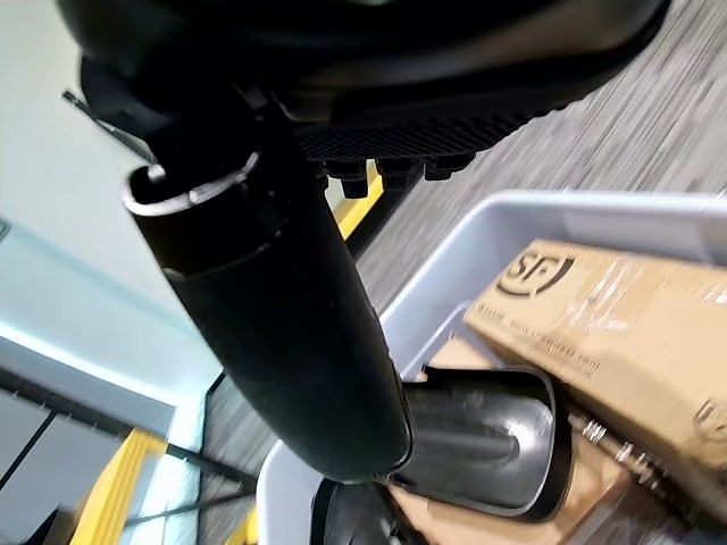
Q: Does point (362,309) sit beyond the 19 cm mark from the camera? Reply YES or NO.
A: NO
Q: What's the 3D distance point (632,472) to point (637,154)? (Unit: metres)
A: 0.977 m
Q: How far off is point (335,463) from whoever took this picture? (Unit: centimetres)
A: 9.0 cm
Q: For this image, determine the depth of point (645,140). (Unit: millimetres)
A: 917 mm
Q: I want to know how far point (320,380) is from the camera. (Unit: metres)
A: 0.075 m
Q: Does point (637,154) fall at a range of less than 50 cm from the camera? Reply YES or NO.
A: NO
